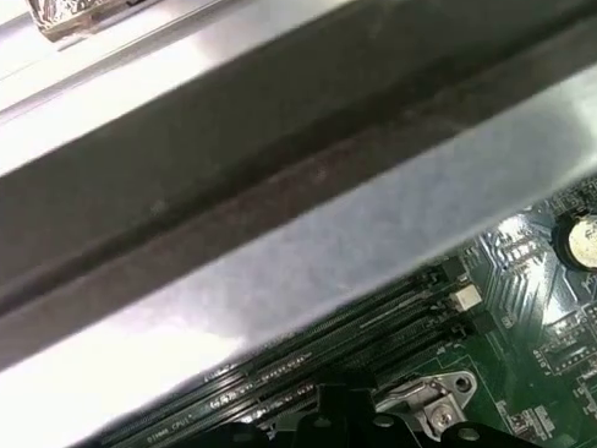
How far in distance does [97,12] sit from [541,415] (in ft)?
0.812

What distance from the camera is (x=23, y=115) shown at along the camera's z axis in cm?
22.1

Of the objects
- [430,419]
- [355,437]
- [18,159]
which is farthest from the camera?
[18,159]

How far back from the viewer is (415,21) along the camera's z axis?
0.108 ft

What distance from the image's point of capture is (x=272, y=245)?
0.033 meters

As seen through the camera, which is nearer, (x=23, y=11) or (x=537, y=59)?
(x=537, y=59)

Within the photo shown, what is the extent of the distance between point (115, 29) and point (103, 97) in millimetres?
32

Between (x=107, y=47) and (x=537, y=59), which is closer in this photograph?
(x=537, y=59)

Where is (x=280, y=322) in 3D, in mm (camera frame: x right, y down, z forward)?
(-1, 7, 33)

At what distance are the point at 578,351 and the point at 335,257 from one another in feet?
0.585

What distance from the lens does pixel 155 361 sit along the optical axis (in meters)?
0.033

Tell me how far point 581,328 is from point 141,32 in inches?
8.76

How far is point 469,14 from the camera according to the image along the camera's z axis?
0.033 metres

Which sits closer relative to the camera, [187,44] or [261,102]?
[261,102]

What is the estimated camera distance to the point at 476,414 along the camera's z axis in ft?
0.571

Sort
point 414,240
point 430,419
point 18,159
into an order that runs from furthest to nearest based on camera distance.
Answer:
point 18,159 > point 430,419 > point 414,240

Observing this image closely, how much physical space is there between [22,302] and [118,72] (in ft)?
0.694

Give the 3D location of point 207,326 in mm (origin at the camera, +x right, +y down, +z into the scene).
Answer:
(-6, 7, 33)

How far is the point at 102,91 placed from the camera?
220 millimetres

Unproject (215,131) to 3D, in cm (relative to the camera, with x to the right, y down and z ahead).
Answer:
(-0.6, -0.6, 3.3)

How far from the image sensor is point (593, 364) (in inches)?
6.82

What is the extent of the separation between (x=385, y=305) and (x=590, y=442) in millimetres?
87

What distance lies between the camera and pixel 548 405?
17.3 cm
